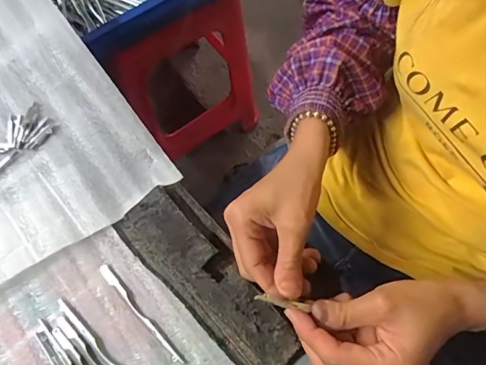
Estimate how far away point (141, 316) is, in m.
0.325
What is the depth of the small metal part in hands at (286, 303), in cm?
29.3
